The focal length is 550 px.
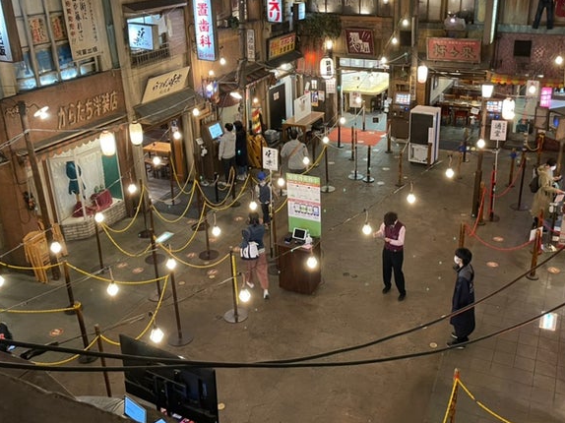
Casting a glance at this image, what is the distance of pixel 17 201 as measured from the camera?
1531cm

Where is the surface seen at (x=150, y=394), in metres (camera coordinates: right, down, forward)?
(-1.93, 2.69, 8.44)

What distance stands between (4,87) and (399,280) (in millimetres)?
10869

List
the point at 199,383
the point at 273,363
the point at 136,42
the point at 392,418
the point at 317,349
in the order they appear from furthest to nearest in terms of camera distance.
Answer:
the point at 136,42 > the point at 317,349 > the point at 392,418 > the point at 199,383 > the point at 273,363

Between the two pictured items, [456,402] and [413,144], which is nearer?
[456,402]

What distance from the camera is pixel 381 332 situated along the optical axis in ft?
40.9

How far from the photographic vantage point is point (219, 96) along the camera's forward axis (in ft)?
71.6

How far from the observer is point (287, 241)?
1406 cm

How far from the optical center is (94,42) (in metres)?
16.6

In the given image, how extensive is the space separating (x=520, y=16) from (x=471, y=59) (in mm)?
2746

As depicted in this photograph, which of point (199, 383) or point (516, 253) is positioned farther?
point (516, 253)

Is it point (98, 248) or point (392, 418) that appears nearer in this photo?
point (392, 418)

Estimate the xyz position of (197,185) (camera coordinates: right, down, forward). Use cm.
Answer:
(-276, -86, 1826)

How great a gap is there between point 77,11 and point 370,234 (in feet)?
34.8

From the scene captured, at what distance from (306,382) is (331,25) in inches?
772

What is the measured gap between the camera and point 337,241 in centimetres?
1671

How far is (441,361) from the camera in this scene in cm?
1149

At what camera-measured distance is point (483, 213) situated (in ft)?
58.2

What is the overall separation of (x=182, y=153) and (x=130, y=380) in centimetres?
1369

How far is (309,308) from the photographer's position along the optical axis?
44.5 feet

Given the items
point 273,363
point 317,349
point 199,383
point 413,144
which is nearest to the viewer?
point 273,363

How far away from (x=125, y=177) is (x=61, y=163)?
2363 mm

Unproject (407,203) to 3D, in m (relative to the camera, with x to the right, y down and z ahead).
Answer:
(4.39, -0.29, 19.16)
